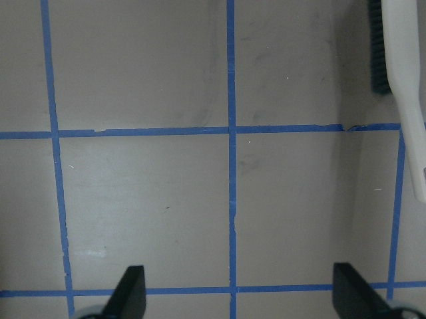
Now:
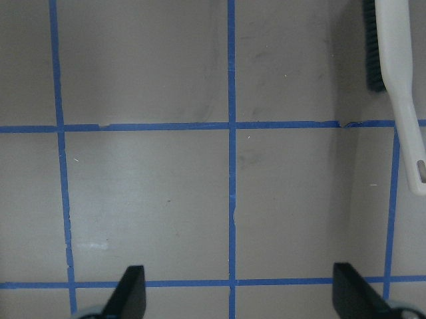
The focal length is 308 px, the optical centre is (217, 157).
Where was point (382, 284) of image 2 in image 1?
[385, 290]
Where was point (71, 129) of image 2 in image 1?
[66, 135]
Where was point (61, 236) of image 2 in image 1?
[58, 244]
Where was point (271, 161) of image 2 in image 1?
[273, 166]
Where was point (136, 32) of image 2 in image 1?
[131, 34]
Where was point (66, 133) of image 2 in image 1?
[60, 139]
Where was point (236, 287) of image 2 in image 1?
[237, 294]
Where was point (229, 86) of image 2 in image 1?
[228, 89]
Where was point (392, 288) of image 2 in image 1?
[395, 294]
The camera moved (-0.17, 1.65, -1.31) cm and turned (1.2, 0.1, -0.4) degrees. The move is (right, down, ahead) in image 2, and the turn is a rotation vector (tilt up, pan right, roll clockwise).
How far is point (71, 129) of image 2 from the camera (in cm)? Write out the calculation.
Match in image 1: (66, 135)
Lens distortion: small
With the camera's turn undone = (66, 135) rotated by (-1.2, -0.1, 0.4) degrees = (66, 140)
Shift in y = 140 - 129 = 11 px
Pixels from centre = 140 - 157 = -17 px
Depth = (focal length * move down - pixels from centre * move ahead) / shift = (308 * 1.65 - (-17) * (-1.31)) / 11 = (508.2 - 22.27) / 11 = 485.93 / 11 = 44.2 cm
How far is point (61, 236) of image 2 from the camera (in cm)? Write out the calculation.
Match in image 1: (58, 244)
Lens distortion: small
With the camera's turn undone = (58, 244) rotated by (-1.2, -0.1, 0.4) degrees = (56, 250)
Shift in y = 250 - 236 = 14 px
Pixels from centre = 250 - 157 = 93 px
Depth = (focal length * move down - pixels from centre * move ahead) / shift = (308 * 1.65 - 93 * (-1.31)) / 14 = (508.2 - (-121.83)) / 14 = 630.03 / 14 = 45.0 cm
